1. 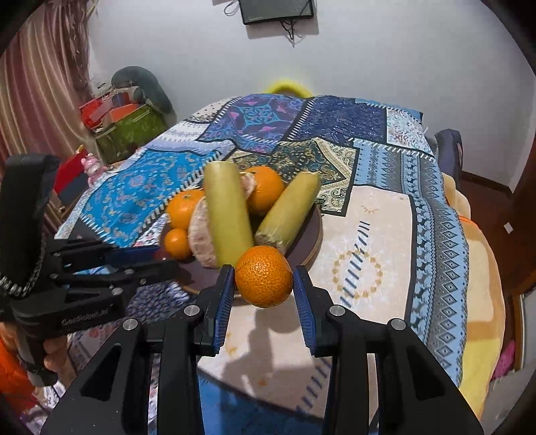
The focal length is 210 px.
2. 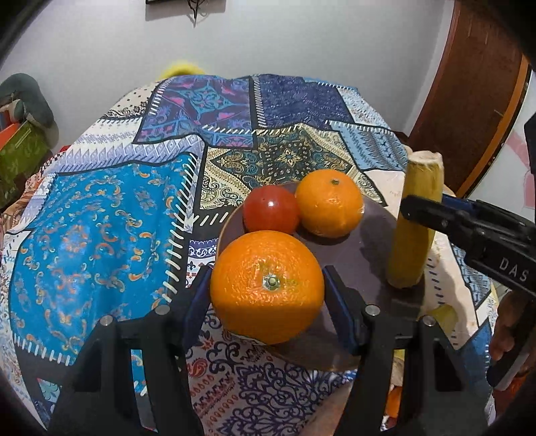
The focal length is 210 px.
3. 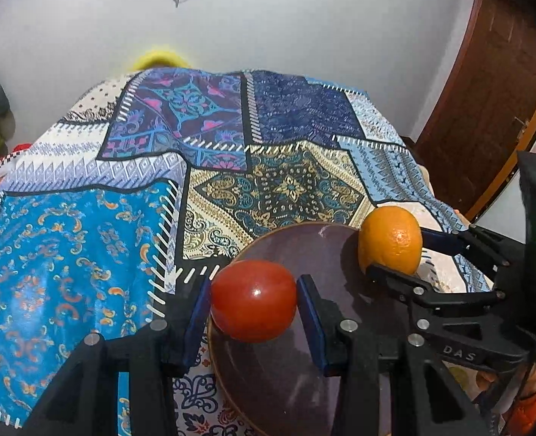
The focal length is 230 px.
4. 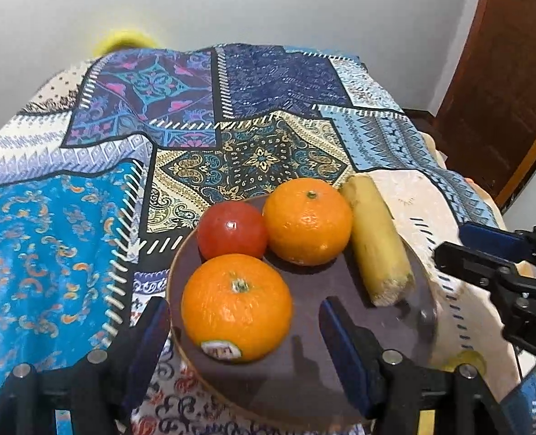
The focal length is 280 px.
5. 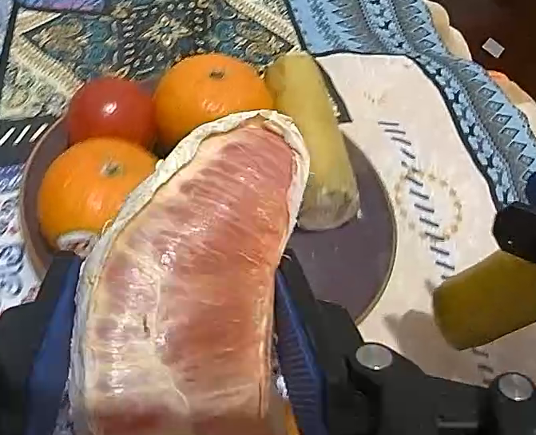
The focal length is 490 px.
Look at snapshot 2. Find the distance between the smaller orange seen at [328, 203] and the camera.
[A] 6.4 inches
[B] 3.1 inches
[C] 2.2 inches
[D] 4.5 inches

A

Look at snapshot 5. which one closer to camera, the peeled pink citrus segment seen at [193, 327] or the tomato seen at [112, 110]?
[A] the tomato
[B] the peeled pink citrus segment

B

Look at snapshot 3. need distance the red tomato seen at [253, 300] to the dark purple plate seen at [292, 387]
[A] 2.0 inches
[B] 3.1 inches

B

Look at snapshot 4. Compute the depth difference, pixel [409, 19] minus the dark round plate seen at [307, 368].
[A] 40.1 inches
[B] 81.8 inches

A

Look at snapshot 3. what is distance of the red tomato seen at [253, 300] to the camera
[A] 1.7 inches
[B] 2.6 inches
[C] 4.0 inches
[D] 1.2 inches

C

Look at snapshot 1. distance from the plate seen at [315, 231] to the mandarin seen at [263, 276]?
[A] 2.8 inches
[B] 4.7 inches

B

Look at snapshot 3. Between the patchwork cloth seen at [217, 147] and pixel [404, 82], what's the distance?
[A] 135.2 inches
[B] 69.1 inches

B

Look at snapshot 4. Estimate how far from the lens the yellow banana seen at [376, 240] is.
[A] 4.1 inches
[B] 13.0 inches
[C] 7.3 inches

C

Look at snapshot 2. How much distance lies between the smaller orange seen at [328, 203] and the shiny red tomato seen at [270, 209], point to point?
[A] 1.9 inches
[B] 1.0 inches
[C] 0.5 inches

A

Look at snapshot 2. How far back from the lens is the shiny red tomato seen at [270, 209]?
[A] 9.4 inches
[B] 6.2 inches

B

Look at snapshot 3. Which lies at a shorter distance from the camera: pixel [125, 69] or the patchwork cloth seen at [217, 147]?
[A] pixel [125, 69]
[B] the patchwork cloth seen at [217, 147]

B

